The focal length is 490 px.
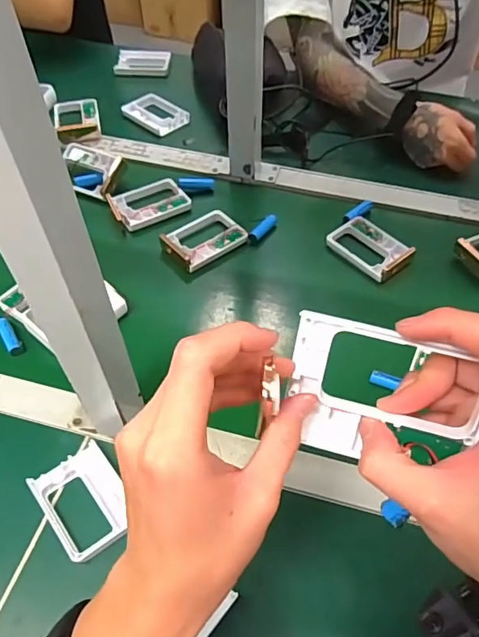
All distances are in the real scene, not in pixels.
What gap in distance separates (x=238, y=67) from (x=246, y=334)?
535 mm

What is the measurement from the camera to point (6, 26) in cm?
23.0

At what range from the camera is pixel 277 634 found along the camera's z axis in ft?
1.18

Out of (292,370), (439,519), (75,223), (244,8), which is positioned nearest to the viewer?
(439,519)

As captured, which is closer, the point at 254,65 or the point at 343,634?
the point at 343,634

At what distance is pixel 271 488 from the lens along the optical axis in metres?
0.21

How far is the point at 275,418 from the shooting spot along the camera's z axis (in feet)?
0.72

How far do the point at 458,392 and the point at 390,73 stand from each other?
912mm

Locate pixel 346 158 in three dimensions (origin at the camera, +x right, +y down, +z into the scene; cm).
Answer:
(17.0, -24.1, 80.1)

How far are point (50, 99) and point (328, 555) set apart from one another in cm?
84.4

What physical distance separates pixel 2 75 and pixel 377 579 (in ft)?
1.32

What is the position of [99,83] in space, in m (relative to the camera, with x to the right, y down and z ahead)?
(-0.253, -0.419, 0.978)

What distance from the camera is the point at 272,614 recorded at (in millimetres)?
368

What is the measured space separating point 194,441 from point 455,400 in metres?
0.14

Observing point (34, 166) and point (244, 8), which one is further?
point (244, 8)

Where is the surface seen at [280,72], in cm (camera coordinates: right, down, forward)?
(7.3, -40.9, 90.2)

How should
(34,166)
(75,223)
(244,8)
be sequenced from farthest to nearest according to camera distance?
(244,8), (75,223), (34,166)

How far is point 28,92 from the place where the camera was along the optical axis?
24.7 cm

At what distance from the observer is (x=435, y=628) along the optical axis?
241 mm

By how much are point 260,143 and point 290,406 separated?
57.9 cm

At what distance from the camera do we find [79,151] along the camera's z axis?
76.2 centimetres

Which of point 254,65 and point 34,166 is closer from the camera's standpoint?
point 34,166

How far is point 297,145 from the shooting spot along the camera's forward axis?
771 mm
